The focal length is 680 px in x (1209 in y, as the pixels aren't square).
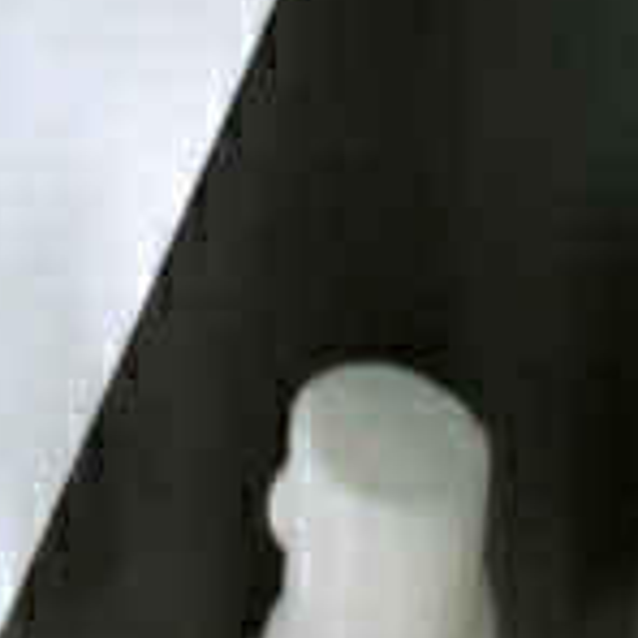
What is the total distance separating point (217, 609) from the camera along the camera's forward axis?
9.0cm

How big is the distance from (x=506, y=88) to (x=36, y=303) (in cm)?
5.7

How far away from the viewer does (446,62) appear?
0.259ft

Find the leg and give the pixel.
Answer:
(377,579)

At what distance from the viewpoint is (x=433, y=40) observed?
0.078 metres

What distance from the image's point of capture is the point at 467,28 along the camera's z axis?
0.257ft

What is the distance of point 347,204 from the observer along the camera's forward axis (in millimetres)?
81

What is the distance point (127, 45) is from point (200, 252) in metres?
0.015

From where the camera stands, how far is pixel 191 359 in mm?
84

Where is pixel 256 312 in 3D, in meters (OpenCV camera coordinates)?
(-0.008, 0.000, 0.083)

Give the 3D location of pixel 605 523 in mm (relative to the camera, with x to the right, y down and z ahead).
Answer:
(38, 15, 90)

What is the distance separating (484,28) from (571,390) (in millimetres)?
28

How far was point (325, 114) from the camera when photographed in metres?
0.079

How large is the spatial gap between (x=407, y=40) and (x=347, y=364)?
23mm

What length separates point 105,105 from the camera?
7.8 centimetres
